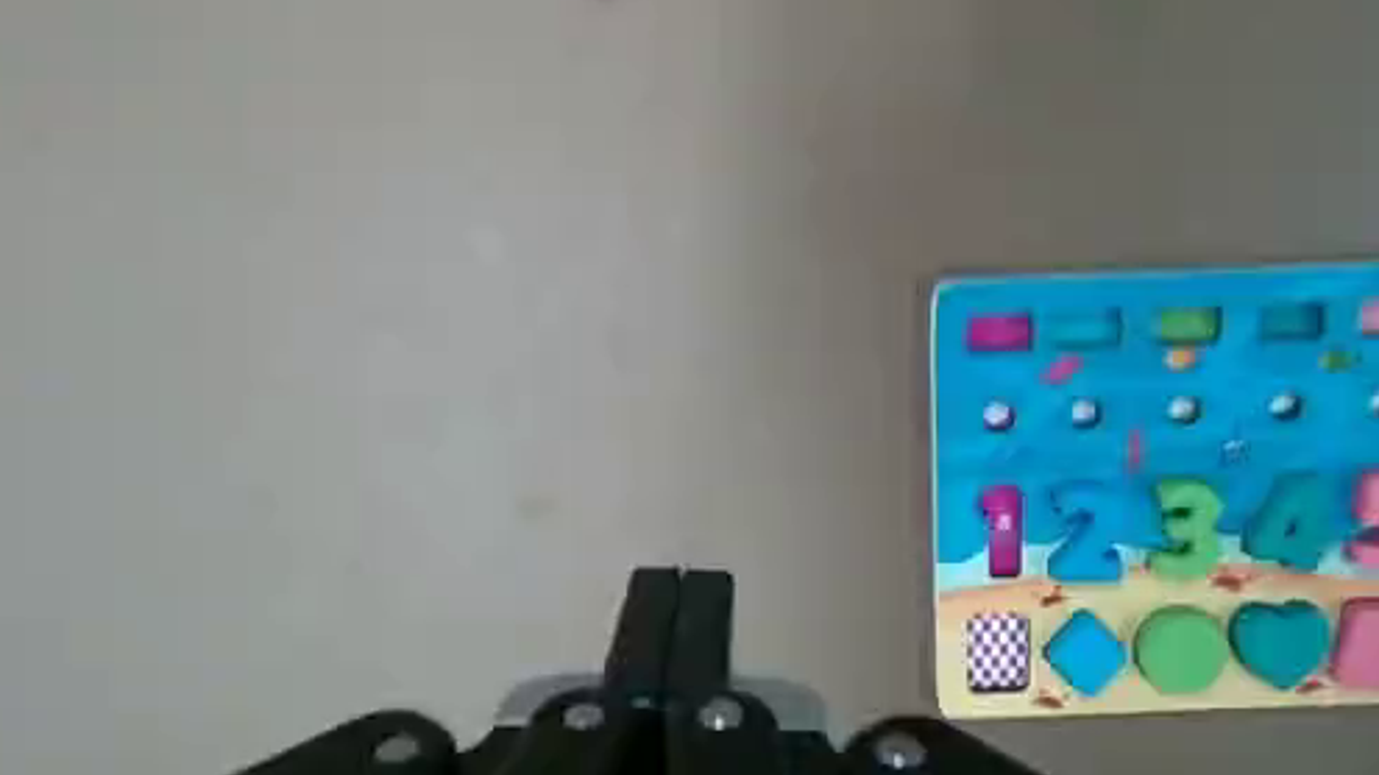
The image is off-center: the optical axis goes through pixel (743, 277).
- camera frame is x right, y down, z forward. where is the blue diamond, in inches?
= [5.4, 5.8, 16.7]
- Using the camera axes x right, y down, z forward, what are the x, y, z coordinates of the green circle in inches?
= [6.7, 5.8, 16.6]
